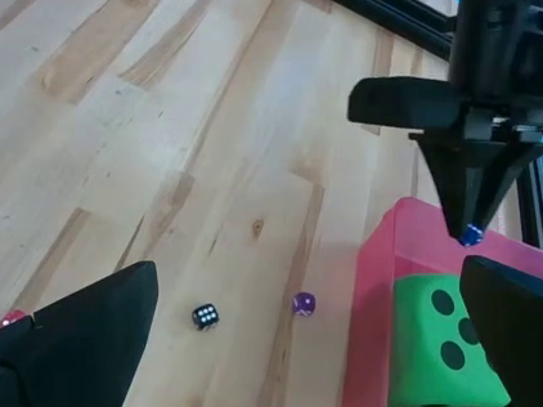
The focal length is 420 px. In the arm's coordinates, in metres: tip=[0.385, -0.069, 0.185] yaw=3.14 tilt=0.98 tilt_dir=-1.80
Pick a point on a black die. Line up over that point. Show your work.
Black die: pixel (203, 318)
Going straight down, the gripper lands at: (197, 404)
Error right in the image ≈ -0.003 m
Error up in the image ≈ 0.051 m
Image right, in the arm's axes = (cos(yaw), sin(yaw)) = (cos(3.14), sin(3.14)) = (-1.000, 0.002)
Image up, in the arm's axes = (-sin(yaw), cos(yaw)) = (-0.002, -1.000)
Move = error right * image right + error up * image up = -0.003 * (-1.000, 0.002) + 0.051 * (-0.002, -1.000) = (0.003, -0.051) m
New position = tip + move = (0.385, -0.069) + (0.003, -0.051) = (0.388, -0.120) m
Distance to move = sqrt(0.003^2 + (-0.051)^2) = 0.051 m
Lined up to begin with (within 0.02 m)? 0.051 >= 0.02, so no
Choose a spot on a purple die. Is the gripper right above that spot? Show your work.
Purple die: pixel (303, 303)
Going straight down, the gripper lands at: (197, 404)
Error right in the image ≈ 0.069 m
Error up in the image ≈ 0.071 m
Image right, in the arm's axes = (cos(yaw), sin(yaw)) = (cos(3.14), sin(3.14)) = (-1.000, 0.002)
Image up, in the arm's axes = (-sin(yaw), cos(yaw)) = (-0.002, -1.000)
Move = error right * image right + error up * image up = 0.069 * (-1.000, 0.002) + 0.071 * (-0.002, -1.000) = (-0.069, -0.071) m
New position = tip + move = (0.385, -0.069) + (-0.069, -0.071) = (0.316, -0.140) m
Distance to move = sqrt((-0.069)^2 + (-0.071)^2) = 0.099 m
Lined up (within 0.02 m)? 0.099 >= 0.02, so no
